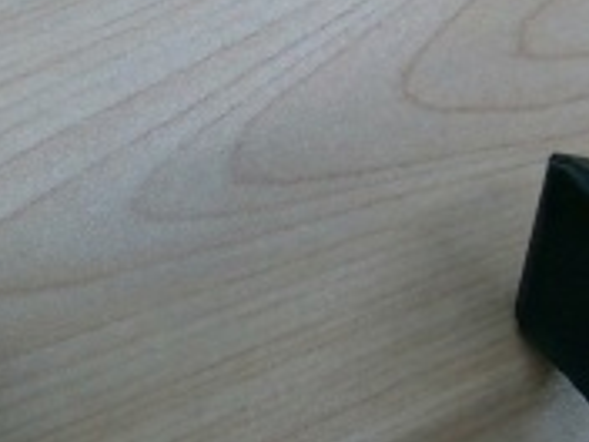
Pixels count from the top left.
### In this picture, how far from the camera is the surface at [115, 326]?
9.9 centimeters

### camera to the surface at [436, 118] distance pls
12.3 centimeters

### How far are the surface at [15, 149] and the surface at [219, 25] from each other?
4.0 centimeters

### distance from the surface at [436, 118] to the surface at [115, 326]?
6.1 centimeters

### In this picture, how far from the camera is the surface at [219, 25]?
12.1 centimeters

